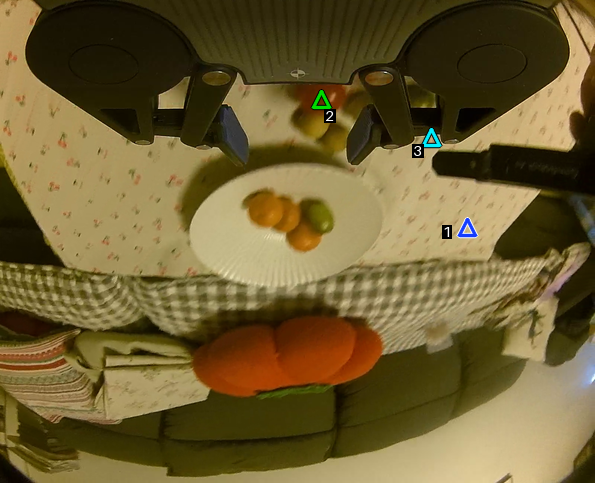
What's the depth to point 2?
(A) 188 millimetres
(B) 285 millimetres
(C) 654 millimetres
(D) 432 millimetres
(A)
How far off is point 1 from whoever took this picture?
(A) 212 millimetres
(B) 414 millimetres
(B)
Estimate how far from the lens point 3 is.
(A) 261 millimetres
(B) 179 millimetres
(A)
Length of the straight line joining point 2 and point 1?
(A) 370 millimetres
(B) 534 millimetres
(A)
